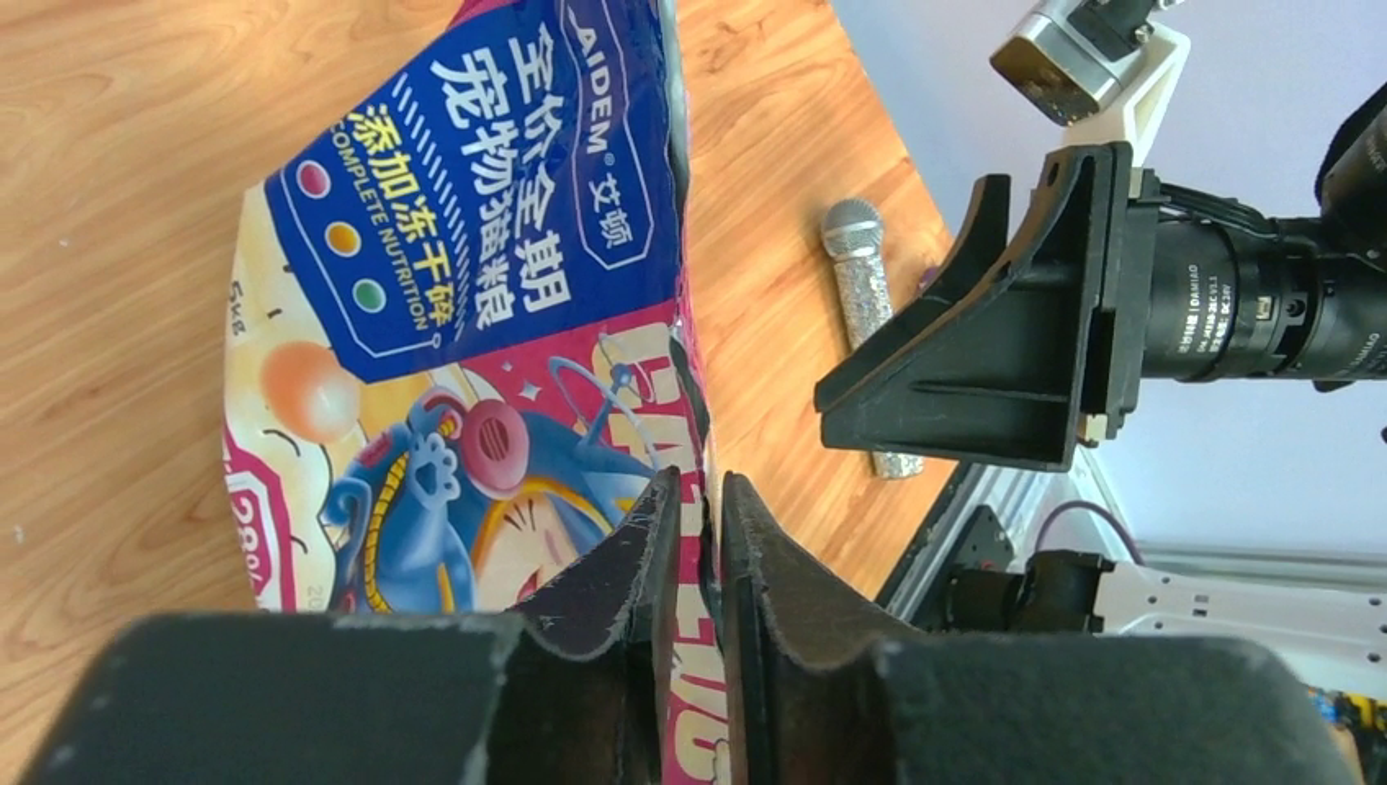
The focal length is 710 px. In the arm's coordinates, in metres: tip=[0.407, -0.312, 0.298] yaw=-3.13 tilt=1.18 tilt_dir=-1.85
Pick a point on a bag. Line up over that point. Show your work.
Bag: at (444, 327)
Where the gripper would land: (527, 499)
Error right in the image: about -0.024 m
Error up in the image: about 0.058 m
Image right, in the arm's axes = (cos(yaw), sin(yaw)) = (cos(-3.13), sin(-3.13)) = (-1.000, -0.012)
Image up, in the arm's axes = (-sin(yaw), cos(yaw)) = (0.012, -1.000)
Move = error right * image right + error up * image up = -0.024 * (-1.000, -0.012) + 0.058 * (0.012, -1.000) = (0.025, -0.058) m
Target = tip + move = (0.407, -0.312) + (0.025, -0.058) = (0.432, -0.370) m
Length of the move = sqrt(0.025^2 + (-0.058)^2) = 0.063 m
Already lined up (within 0.02 m)? 0.063 >= 0.02, so no
